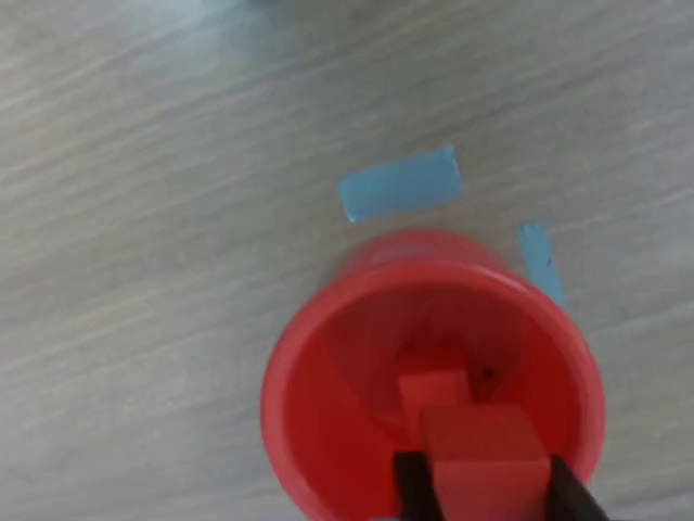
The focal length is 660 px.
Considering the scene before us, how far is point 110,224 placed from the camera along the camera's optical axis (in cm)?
25.5

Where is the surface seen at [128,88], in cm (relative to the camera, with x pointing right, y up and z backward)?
(-7.8, 6.3, -24.0)

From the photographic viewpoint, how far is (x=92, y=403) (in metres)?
0.278

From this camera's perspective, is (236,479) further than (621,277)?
Yes

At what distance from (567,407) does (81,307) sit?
0.186 m

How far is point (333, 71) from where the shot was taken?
23.3 cm

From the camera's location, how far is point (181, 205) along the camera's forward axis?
0.251 metres

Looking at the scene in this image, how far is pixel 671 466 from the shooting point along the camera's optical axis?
26.5 cm

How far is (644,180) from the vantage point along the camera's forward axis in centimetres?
23.5

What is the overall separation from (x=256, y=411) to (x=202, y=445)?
0.094 feet

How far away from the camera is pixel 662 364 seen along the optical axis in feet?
0.831

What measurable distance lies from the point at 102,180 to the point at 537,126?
0.525 ft

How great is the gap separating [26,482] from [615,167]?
0.895ft

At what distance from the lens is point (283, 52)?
232 millimetres

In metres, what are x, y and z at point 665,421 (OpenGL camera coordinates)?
(0.124, -0.062, -0.260)

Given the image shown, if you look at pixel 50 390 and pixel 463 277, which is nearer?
pixel 463 277

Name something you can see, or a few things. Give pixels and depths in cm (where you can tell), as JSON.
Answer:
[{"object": "small red cube", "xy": [483, 456]}, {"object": "open red cup", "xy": [326, 379], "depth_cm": 24.4}]

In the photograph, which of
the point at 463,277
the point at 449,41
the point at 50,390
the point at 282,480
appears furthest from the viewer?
the point at 50,390
